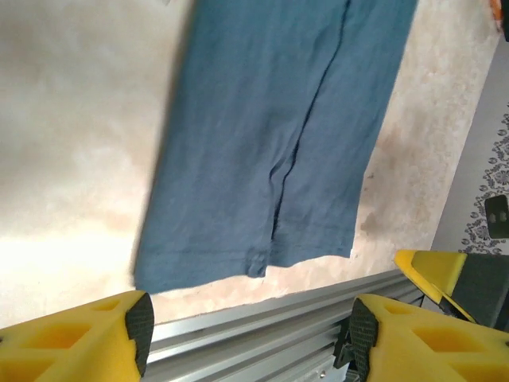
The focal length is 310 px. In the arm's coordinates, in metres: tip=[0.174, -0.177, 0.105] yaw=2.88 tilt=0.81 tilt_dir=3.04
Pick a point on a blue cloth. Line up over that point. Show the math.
Blue cloth: pixel (285, 85)
Going straight down, the gripper lands at: (116, 217)
Gap right in the picture ≈ 0.122 m
Gap up in the picture ≈ 0.062 m
Picture right, in the arm's axes = (cos(yaw), sin(yaw)) = (cos(2.88), sin(2.88)) = (-0.966, 0.259)
Picture up, in the arm's axes = (-sin(yaw), cos(yaw)) = (-0.259, -0.966)
Move = gap right × picture right + gap up × picture up = 0.122 × (-0.966, 0.259) + 0.062 × (-0.259, -0.966) = (-0.134, -0.028) m
New position = tip + move = (0.174, -0.177) + (-0.134, -0.028) = (0.040, -0.205) m
Distance to move = √((-0.134)² + (-0.028)²) = 0.137 m
Lined up before the move (within 0.02 m)? 0.137 ≥ 0.02, so no
